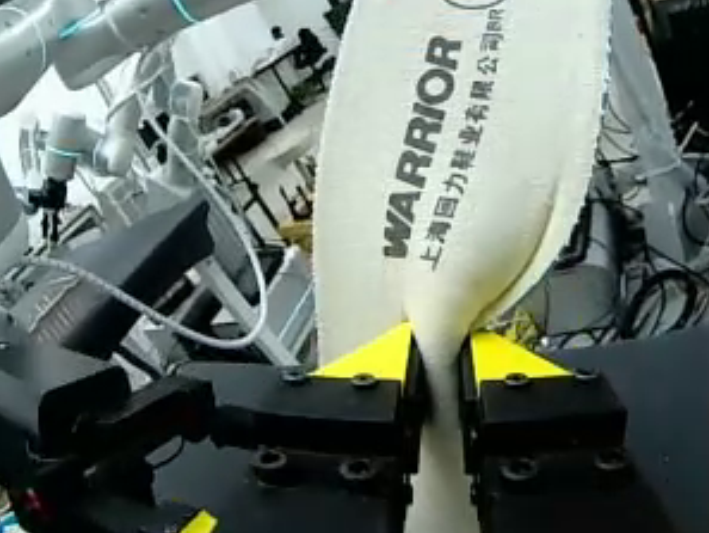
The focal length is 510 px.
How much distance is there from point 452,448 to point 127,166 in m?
1.413

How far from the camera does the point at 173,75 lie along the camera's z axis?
1.575 m

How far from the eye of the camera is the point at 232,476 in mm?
438

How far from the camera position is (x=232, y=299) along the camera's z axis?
1.588m

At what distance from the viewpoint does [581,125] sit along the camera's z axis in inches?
3.65

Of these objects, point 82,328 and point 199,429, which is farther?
point 82,328

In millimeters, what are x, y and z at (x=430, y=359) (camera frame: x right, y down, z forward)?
(16, 21, 111)

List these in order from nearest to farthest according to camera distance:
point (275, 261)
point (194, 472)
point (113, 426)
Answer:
point (113, 426) → point (194, 472) → point (275, 261)

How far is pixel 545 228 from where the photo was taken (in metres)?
0.099

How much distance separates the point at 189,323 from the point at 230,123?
3.283 feet

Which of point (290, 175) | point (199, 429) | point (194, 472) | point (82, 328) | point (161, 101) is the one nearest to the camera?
point (199, 429)

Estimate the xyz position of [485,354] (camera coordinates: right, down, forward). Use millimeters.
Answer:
(26, 19, 99)

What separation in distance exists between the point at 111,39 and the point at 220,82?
5.467 m

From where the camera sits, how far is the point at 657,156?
0.929 meters

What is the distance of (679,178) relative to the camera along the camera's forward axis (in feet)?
3.124

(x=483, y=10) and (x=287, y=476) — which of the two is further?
(x=483, y=10)

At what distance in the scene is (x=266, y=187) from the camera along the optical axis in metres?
3.026

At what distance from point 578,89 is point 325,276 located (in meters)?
0.073

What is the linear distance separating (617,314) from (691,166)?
1.288 ft

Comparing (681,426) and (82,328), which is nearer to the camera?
(681,426)

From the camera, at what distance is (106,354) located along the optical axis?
3.837ft

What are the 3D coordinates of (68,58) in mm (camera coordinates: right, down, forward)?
(-353, -217, 497)

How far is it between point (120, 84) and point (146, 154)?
2.171 ft
